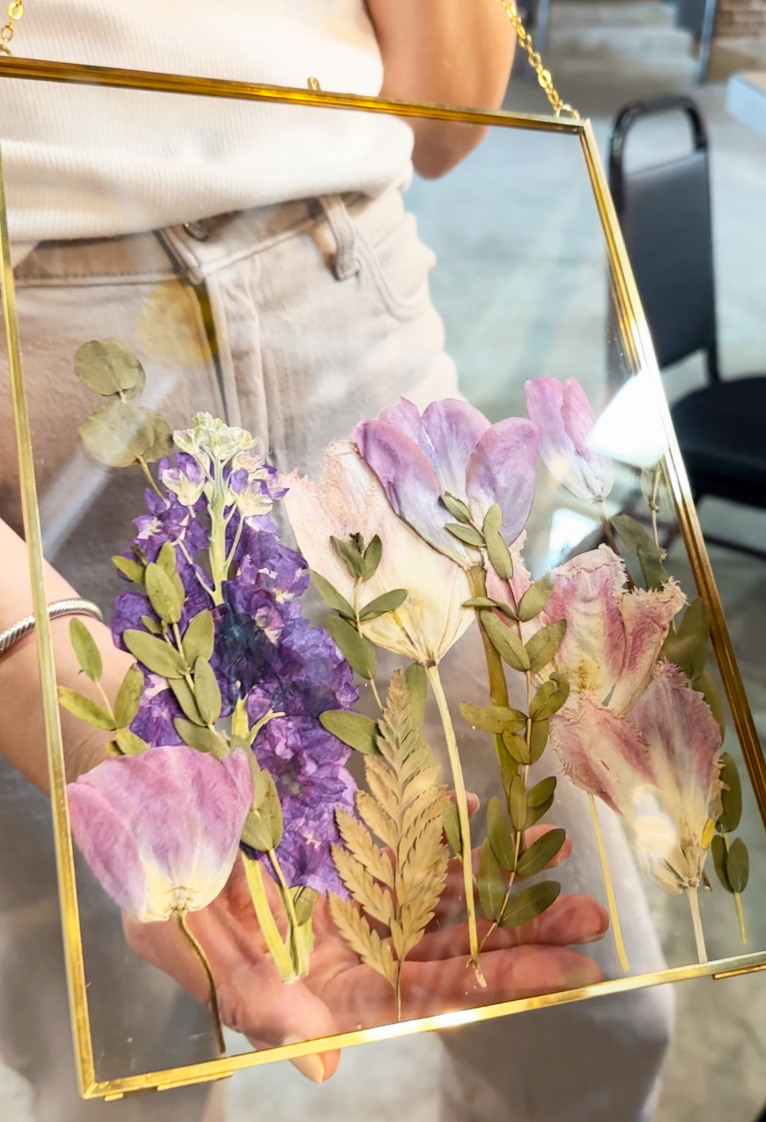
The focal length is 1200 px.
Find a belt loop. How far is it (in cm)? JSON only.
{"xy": [340, 236], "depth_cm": 74.4}
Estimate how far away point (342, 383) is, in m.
0.719
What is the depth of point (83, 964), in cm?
57.7
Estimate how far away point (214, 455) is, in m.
0.657
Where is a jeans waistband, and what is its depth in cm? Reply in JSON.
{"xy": [181, 243], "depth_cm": 67.5}
